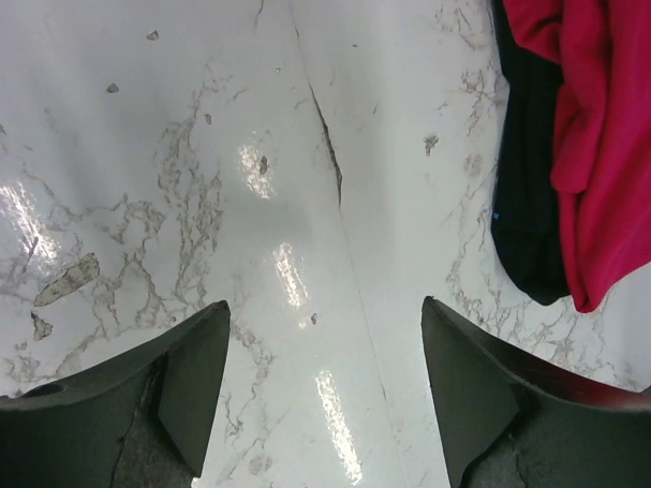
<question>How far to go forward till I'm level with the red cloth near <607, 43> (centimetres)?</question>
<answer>10.2 cm.</answer>
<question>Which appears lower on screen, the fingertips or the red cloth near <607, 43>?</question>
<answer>The fingertips.</answer>
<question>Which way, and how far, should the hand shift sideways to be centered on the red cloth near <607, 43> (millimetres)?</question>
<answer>120 mm right.</answer>
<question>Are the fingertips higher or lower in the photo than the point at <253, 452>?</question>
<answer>Higher.</answer>
